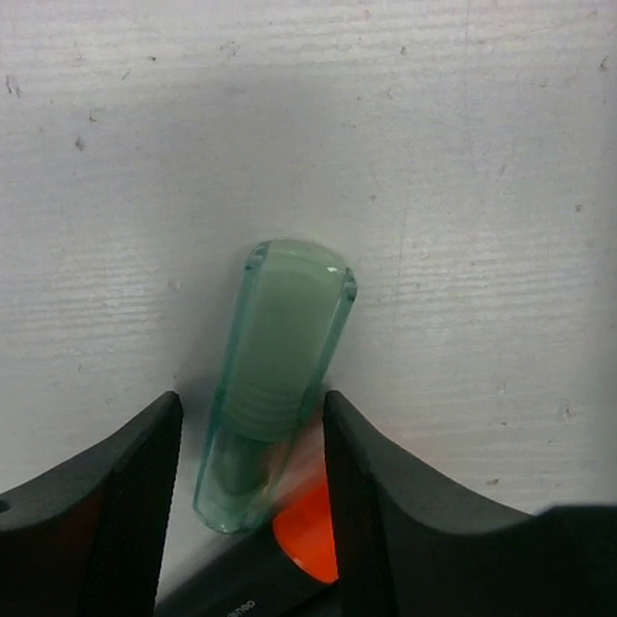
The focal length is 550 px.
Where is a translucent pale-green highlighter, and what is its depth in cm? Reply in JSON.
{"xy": [300, 288], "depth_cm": 13.7}
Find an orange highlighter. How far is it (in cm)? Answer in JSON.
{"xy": [281, 565], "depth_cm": 15.3}
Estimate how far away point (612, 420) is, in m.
0.154
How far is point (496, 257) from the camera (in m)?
0.136
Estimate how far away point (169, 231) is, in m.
0.134
